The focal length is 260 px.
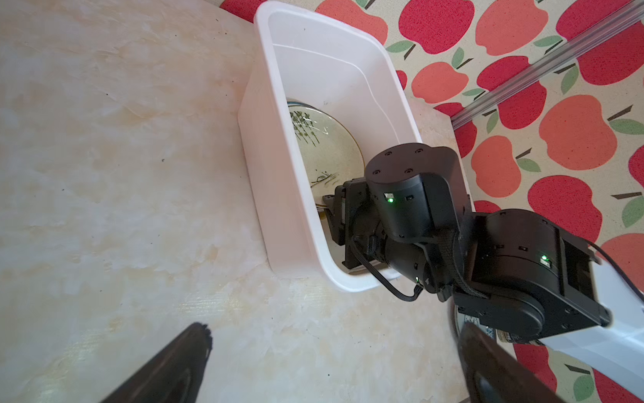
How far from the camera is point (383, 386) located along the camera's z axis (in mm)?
438

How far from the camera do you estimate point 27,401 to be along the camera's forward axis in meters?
0.250

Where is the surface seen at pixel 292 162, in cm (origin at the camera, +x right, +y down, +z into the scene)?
(-2.9, -3.6, 25.6)

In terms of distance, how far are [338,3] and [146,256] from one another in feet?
1.772

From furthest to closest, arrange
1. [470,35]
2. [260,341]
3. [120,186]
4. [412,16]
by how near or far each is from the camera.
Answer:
[470,35], [412,16], [260,341], [120,186]

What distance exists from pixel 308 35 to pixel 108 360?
43.5 centimetres

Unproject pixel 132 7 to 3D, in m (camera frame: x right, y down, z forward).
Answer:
(-0.293, -0.281, 0.397)

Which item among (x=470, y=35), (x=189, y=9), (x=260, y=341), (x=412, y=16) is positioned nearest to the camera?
(x=260, y=341)

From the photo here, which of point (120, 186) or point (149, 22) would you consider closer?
point (120, 186)

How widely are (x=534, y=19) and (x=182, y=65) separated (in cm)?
77.9

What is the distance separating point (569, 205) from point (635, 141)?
17.6 centimetres

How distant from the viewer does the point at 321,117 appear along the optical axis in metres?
0.469

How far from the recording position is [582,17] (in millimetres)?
575

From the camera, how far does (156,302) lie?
315mm

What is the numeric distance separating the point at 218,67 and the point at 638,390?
23.78 inches

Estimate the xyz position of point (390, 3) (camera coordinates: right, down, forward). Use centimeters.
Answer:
(14.6, -39.2, 52.0)

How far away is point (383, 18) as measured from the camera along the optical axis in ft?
1.808

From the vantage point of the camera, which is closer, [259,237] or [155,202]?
[155,202]

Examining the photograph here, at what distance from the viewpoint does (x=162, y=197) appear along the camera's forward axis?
34.7 centimetres

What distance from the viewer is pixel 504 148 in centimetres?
77.2

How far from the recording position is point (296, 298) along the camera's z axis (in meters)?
0.403

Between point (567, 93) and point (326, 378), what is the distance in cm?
86.5
